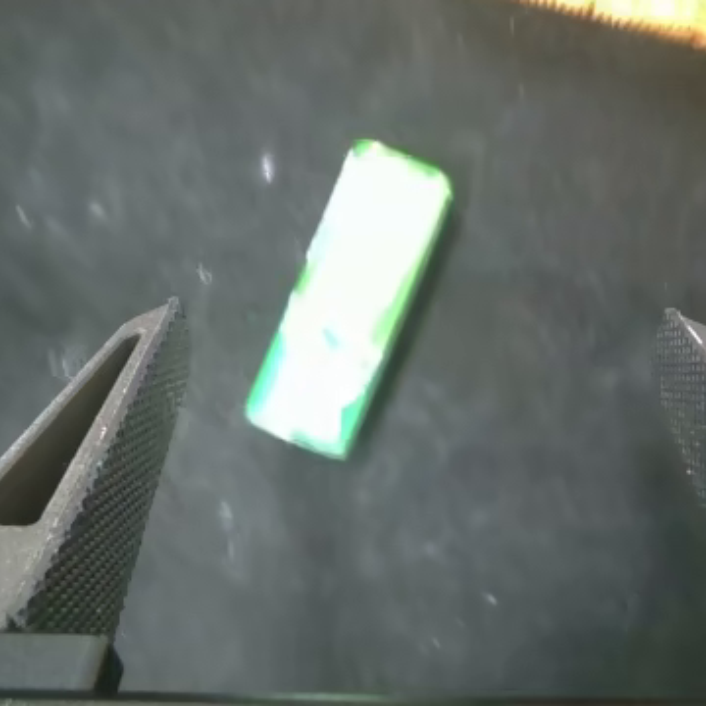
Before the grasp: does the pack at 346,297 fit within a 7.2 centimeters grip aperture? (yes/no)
Yes.
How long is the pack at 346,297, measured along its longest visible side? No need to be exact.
8 centimeters.
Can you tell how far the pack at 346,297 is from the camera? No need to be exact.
17 centimeters.
